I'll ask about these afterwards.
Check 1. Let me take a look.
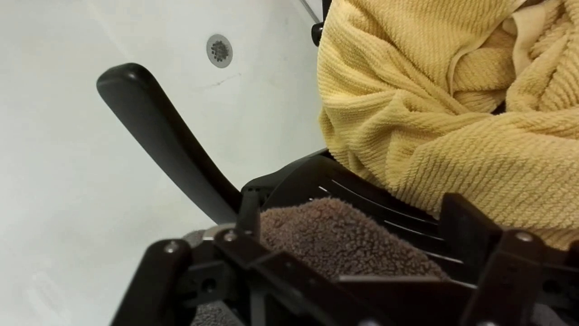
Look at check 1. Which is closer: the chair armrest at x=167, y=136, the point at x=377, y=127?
chair armrest at x=167, y=136
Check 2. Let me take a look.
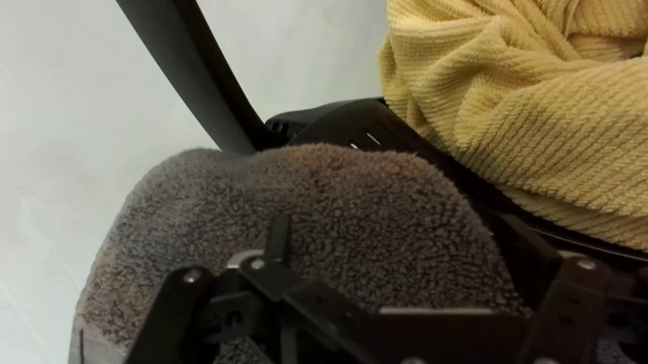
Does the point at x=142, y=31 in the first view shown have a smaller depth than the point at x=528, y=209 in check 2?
Nope
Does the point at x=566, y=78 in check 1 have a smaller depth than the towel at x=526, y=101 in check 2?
Nope
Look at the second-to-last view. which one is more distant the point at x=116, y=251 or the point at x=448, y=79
point at x=116, y=251
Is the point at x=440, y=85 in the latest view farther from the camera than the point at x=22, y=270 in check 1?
Nope
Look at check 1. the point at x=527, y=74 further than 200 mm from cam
Yep
